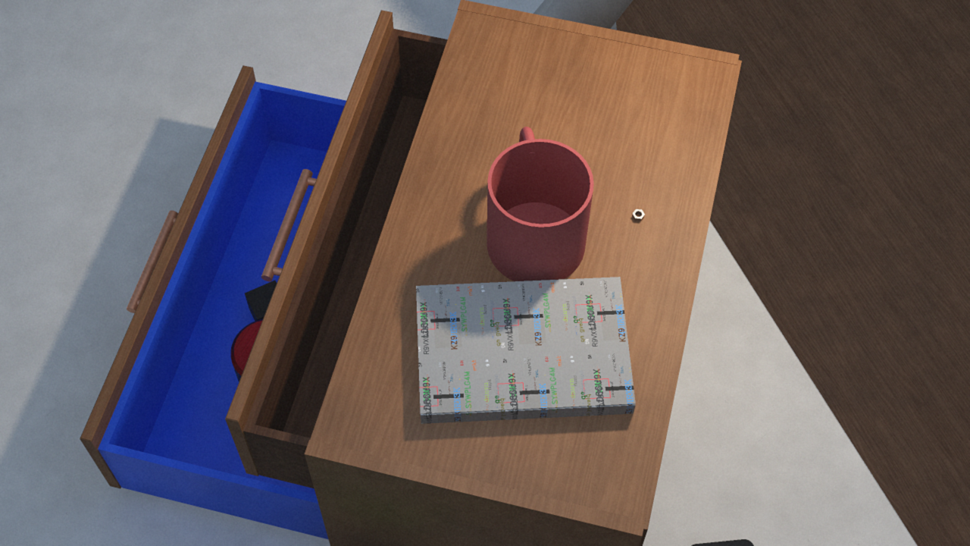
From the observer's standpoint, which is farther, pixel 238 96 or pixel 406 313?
pixel 238 96

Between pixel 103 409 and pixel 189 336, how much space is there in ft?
0.626

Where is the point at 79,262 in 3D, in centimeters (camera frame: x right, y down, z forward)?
(-46.7, -1.3, 155.4)

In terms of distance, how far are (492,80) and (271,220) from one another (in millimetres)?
379

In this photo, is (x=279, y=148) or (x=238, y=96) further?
(x=279, y=148)

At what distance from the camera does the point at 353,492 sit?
1.167m

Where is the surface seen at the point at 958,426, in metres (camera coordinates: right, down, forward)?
(0.797, 0.258, 2.268)

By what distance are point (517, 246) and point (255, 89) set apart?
0.519 m

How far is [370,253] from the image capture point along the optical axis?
137.7cm

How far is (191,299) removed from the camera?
57.61 inches

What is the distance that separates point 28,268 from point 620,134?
717mm

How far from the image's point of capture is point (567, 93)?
1.307 m

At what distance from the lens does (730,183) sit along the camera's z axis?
251.2 cm

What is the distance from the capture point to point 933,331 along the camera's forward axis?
235.9cm

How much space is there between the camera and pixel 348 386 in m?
1.148

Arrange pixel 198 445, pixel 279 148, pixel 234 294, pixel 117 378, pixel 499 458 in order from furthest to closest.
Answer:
pixel 279 148 → pixel 234 294 → pixel 198 445 → pixel 117 378 → pixel 499 458

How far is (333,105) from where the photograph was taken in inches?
60.17
